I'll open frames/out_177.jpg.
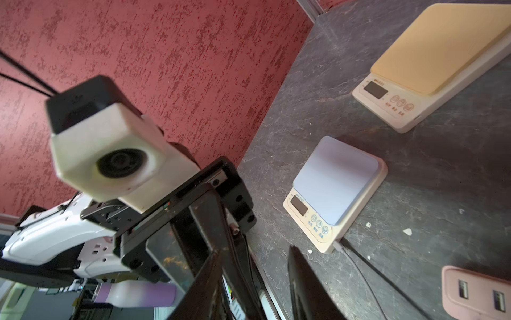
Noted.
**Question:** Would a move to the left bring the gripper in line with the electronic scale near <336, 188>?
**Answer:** no

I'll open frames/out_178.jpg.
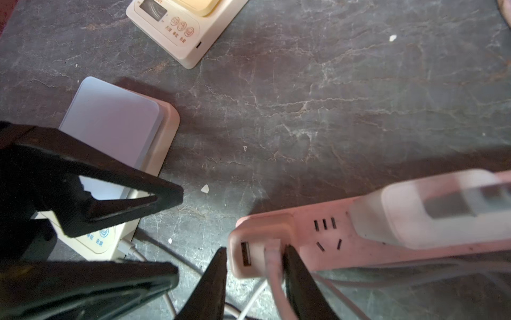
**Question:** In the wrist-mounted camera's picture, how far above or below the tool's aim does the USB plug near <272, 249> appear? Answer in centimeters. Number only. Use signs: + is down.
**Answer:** -1.3

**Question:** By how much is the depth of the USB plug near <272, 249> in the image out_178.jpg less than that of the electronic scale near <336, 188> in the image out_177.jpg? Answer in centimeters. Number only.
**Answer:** 22.6

